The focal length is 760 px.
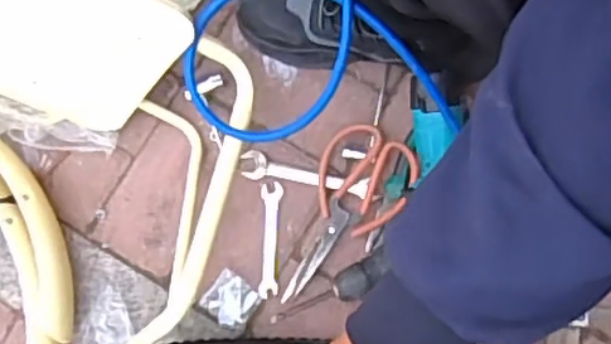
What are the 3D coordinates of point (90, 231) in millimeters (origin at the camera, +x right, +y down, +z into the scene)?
(-228, 63, 811)

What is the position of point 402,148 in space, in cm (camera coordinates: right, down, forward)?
(10.1, -2.5, 78.2)

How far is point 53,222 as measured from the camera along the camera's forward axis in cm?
77.1

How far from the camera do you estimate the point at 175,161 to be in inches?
32.24

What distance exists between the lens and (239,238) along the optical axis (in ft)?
2.624

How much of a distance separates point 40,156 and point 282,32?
0.293 meters

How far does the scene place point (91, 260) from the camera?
0.804 m

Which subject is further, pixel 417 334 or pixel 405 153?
pixel 405 153

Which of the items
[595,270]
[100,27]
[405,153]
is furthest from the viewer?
[405,153]

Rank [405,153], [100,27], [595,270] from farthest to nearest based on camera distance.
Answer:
[405,153]
[100,27]
[595,270]

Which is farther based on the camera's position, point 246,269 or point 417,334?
point 246,269

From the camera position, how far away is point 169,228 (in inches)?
31.97

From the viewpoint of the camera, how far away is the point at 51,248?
0.767 meters

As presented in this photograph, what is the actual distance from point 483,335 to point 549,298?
4.4cm

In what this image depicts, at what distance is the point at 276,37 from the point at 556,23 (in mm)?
481

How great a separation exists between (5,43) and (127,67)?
0.113m

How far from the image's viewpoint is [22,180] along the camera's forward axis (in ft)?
2.523

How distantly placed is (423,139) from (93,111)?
1.119 ft

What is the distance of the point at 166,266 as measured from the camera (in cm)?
80.7

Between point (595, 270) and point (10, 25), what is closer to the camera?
point (595, 270)

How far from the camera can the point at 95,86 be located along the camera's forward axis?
76.8 centimetres

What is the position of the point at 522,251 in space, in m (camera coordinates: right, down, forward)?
(0.107, 0.039, 0.369)

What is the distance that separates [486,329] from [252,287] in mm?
422
